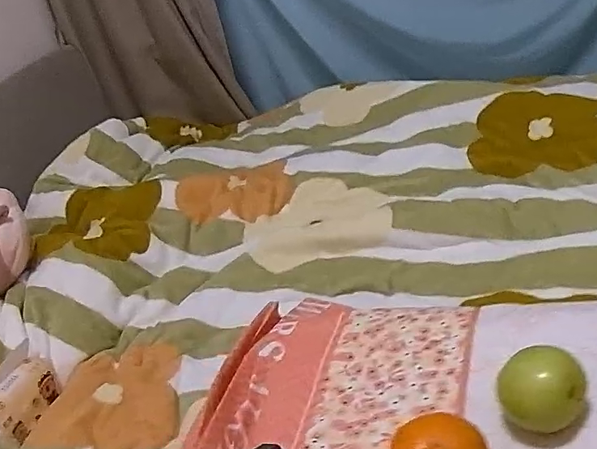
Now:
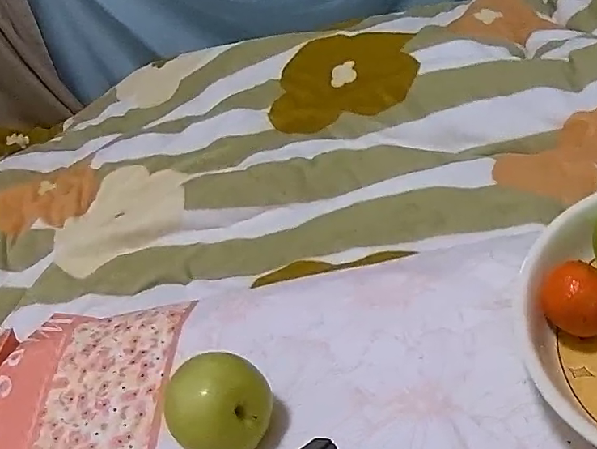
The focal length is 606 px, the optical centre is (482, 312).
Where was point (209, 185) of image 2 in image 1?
[415, 209]
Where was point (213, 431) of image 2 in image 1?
[545, 406]
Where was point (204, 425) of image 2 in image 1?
[538, 400]
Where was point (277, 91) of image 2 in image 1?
[473, 133]
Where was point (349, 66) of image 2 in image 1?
[546, 122]
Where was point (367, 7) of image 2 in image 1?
[543, 65]
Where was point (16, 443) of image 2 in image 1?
[296, 402]
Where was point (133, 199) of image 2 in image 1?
[331, 209]
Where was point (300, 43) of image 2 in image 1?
[494, 92]
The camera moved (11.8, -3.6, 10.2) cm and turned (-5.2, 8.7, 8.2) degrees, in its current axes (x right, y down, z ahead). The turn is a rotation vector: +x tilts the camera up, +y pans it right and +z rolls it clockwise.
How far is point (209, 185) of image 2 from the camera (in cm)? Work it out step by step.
In image 1: (415, 209)
Lens distortion: too large to triangulate
Depth by eye ~ 78.3 cm
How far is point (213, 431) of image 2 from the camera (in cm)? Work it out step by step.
In image 1: (545, 406)
Lens distortion: too large to triangulate
Depth by eye ~ 26.2 cm
